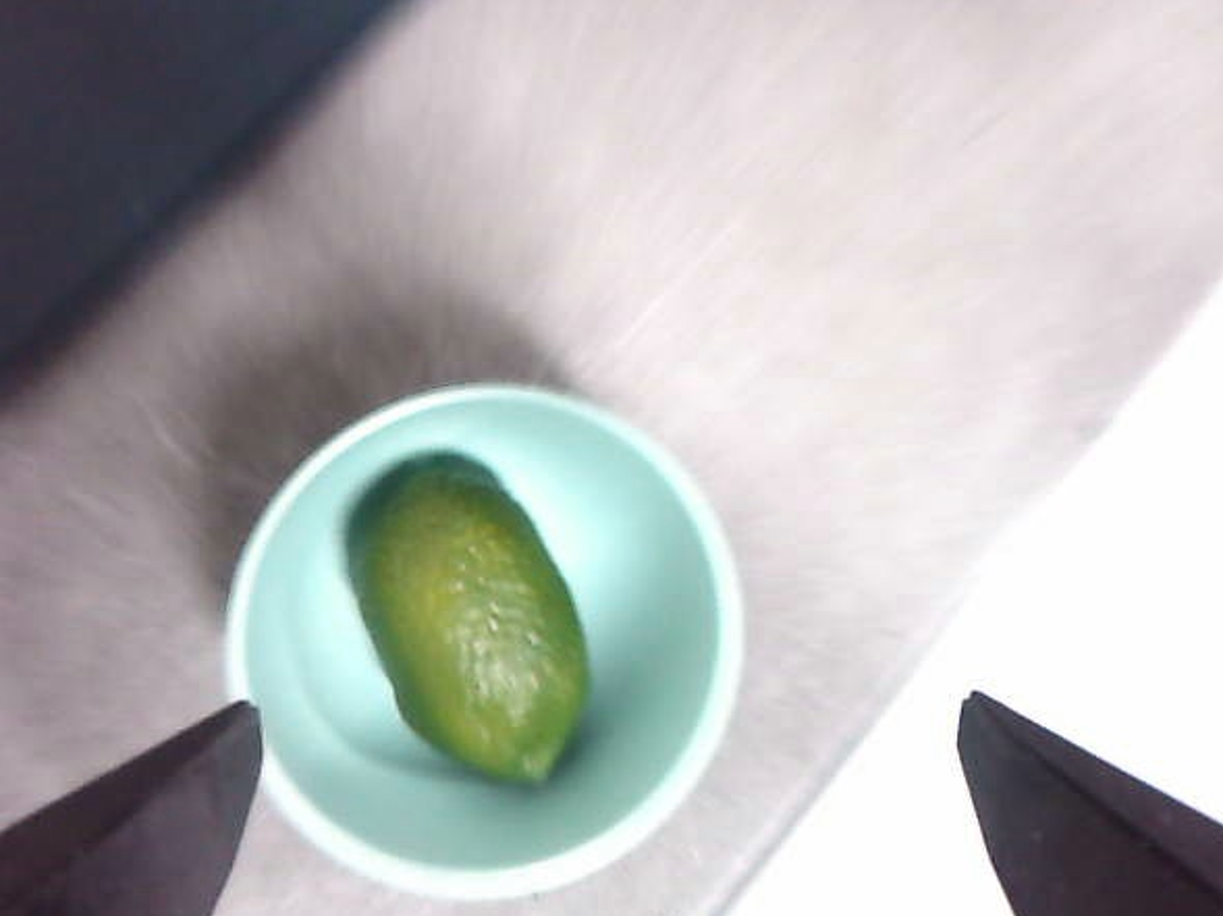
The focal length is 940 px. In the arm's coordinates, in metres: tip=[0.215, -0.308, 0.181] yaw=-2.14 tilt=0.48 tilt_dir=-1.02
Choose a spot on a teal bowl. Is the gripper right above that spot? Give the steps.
Teal bowl: pixel (632, 534)
Spot straight below the gripper: (519, 645)
Error right in the image ≈ 0.034 m
Error up in the image ≈ 0.027 m
Image right, in the arm's axes = (cos(yaw), sin(yaw)) = (cos(-2.14), sin(-2.14)) = (-0.539, -0.842)
Image up, in the arm's axes = (-sin(yaw), cos(yaw)) = (0.842, -0.539)
Move = error right × image right + error up × image up = 0.034 × (-0.539, -0.842) + 0.027 × (0.842, -0.539) = (0.004, -0.043) m
Goal = tip + move = (0.215, -0.308) + (0.004, -0.043) = (0.219, -0.351) m
Distance to move = √(0.004² + (-0.043)²) = 0.043 m
Lined up (within 0.02 m)? 0.043 ≥ 0.02, so no
